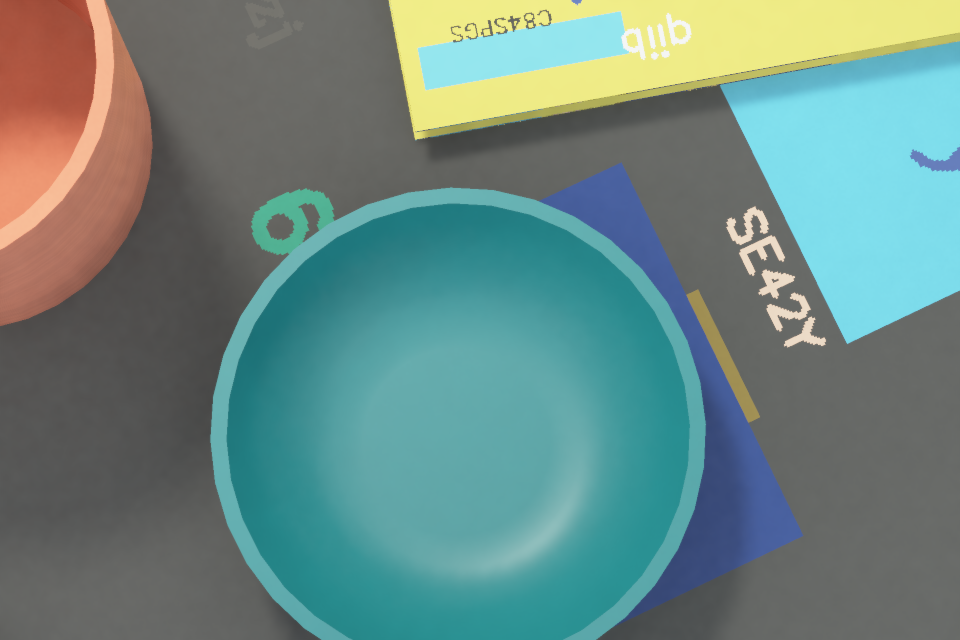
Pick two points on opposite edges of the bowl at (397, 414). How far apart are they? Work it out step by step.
True span ≈ 9.2 cm
Opposite edges: (212, 414), (703, 414)
Apparent span = 703 - 212 = 491 px
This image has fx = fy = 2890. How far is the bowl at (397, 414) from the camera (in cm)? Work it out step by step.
Distance from the camera = focal length · true span / apparent span = 2890 · 9.2 / 491 = 54.2 cm
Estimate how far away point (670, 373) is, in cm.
54.9
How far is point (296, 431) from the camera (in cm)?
56.0
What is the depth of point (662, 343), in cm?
54.9
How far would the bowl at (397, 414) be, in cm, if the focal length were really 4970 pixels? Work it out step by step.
Distance from the camera = focal length · true span / apparent span = 4970 · 9.2 / 491 = 93.1 cm
